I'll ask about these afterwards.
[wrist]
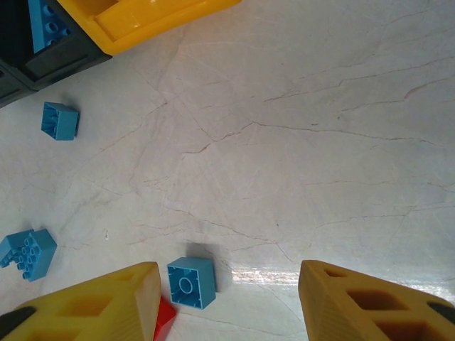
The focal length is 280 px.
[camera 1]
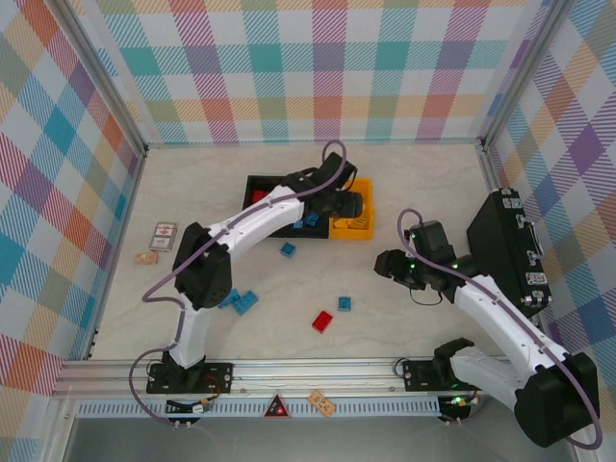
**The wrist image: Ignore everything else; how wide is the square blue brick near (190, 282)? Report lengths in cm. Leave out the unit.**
3.8

